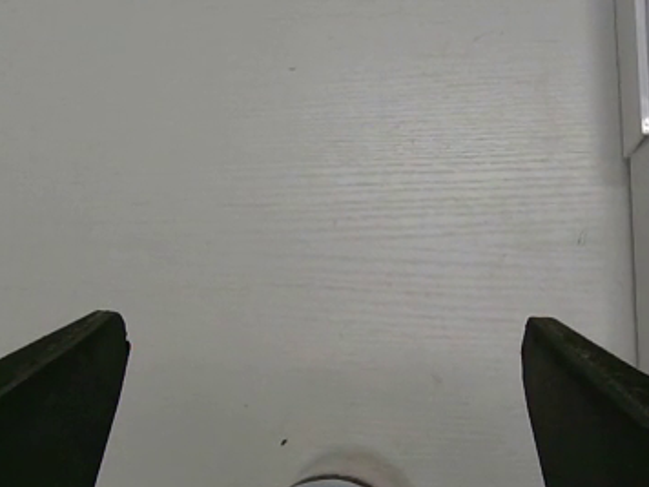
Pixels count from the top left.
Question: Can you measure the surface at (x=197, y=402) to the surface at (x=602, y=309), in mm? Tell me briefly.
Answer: They're about 204 mm apart.

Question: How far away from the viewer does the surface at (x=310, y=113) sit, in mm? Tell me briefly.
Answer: I'd say 376 mm.

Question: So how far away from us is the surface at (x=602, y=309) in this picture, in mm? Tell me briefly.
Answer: Around 342 mm.

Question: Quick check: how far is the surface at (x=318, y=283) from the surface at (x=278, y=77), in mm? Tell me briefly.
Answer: Best guess: 112 mm.

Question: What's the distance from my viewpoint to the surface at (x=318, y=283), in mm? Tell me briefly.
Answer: About 361 mm from the camera.

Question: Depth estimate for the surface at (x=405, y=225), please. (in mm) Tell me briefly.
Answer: Depth: 361 mm.

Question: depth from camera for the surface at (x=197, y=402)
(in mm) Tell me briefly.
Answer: Estimated at 359 mm.

